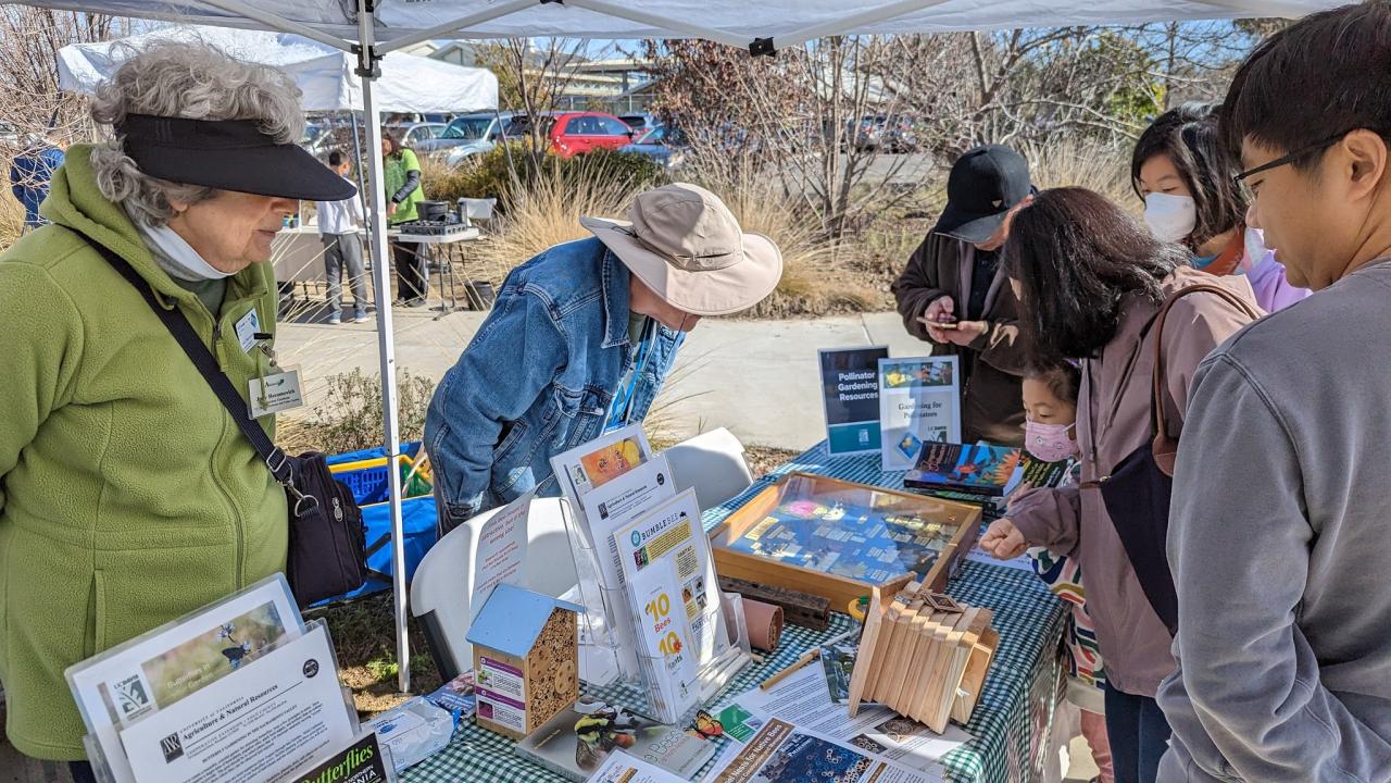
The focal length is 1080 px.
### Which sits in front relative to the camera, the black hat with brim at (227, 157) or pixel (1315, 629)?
pixel (1315, 629)

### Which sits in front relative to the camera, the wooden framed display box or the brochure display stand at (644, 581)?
brochure display stand

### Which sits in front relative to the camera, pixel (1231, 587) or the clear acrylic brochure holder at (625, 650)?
pixel (1231, 587)

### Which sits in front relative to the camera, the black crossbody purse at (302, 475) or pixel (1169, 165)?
black crossbody purse at (302, 475)

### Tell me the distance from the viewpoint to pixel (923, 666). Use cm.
117.5

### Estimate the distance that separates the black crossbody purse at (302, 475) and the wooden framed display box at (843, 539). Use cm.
76.6

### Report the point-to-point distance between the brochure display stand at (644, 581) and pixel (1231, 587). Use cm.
58.7

